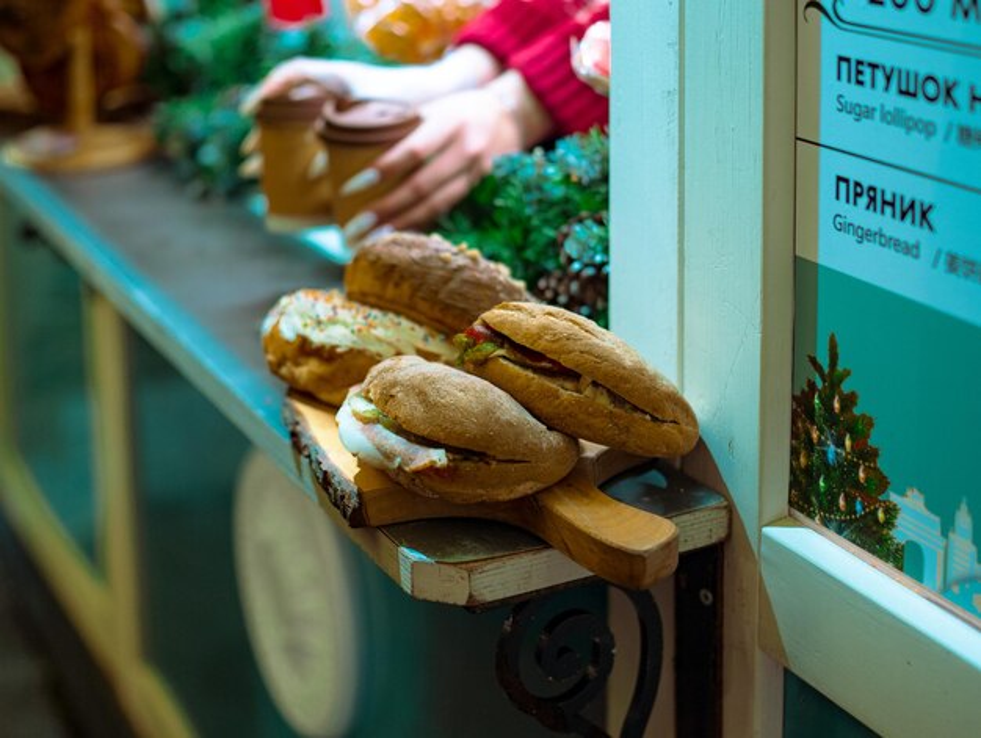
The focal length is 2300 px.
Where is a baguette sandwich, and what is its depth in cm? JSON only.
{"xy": [450, 434], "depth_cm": 135.6}
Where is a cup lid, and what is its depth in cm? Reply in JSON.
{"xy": [365, 121], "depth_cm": 187.3}
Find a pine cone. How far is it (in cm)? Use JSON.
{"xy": [580, 268], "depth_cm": 164.3}
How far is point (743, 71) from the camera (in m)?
1.389
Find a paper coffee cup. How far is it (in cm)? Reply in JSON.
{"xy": [293, 160], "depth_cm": 197.0}
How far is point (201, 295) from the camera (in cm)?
200.6
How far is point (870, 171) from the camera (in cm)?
132.7
